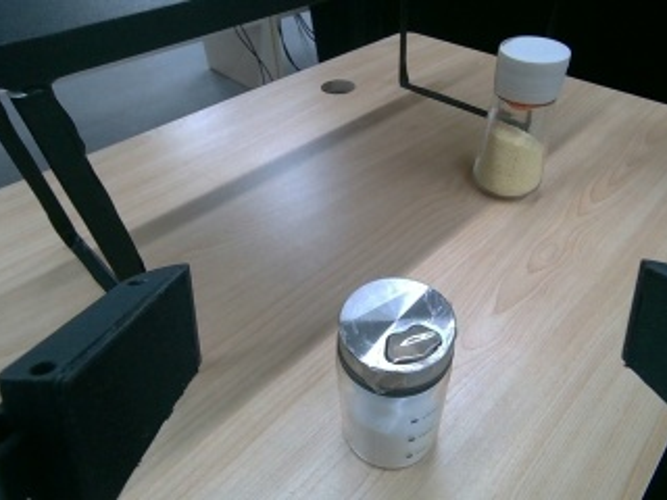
Q1. Okay, and how long is the white-lidded jar at (532, 57)? Reply in plain English.
A1. It's about 179 millimeters long.

Q2. Before I pick it up, is the white-lidded jar at (532, 57) wider than 32 millimeters?
A2. Yes

Q3. distance camera the white-lidded jar at (532, 57)
Reply in plain English.
A3. Looks like 464 millimeters.

Q4. Give me the range from the camera to the silver lid at (397, 317). Reply in plain English.
A4. Somewhere near 267 millimeters.

